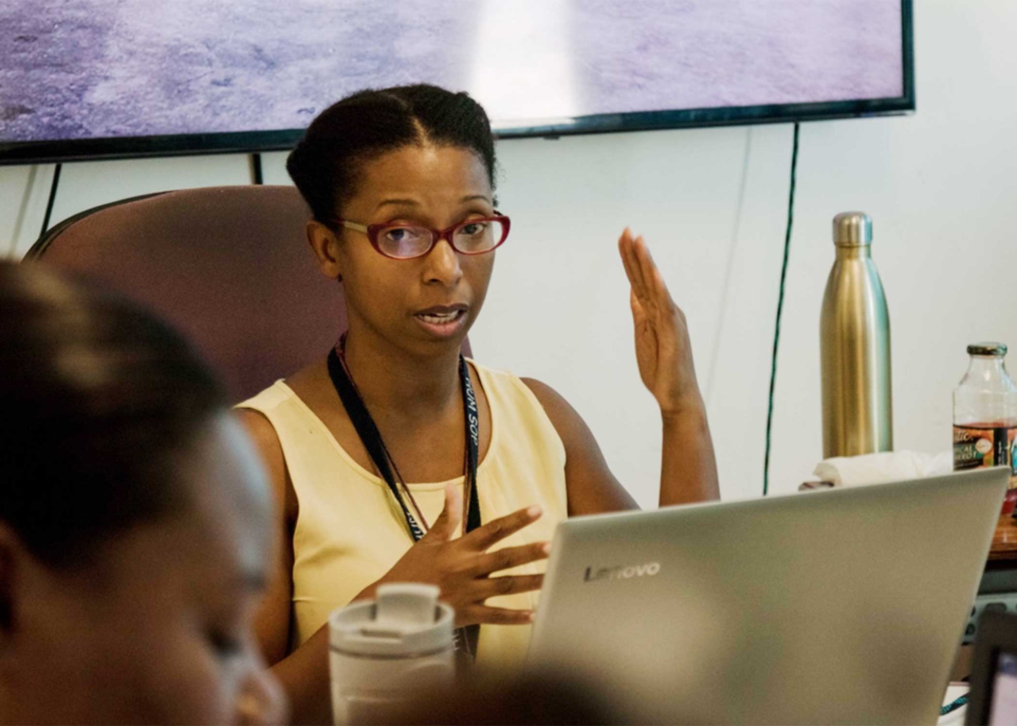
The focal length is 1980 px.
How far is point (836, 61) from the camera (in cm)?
269.4
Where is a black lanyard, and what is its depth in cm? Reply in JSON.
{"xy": [390, 466], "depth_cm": 196.5}
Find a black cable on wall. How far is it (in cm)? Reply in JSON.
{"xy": [778, 316], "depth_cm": 279.9}
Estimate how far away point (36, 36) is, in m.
2.382
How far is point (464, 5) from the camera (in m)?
2.556
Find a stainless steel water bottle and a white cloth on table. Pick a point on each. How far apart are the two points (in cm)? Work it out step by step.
Stainless steel water bottle: pixel (855, 346), depth ≈ 225.0 cm
White cloth on table: pixel (883, 468), depth ≈ 214.0 cm
Difference in the image plane ≈ 13.4 cm
Depth difference = 225.0 − 214.0 = 11.0 cm
Total distance = √(difference in the image plane² + depth difference²) = √(13.4² + 11.0²) = 17.3 cm
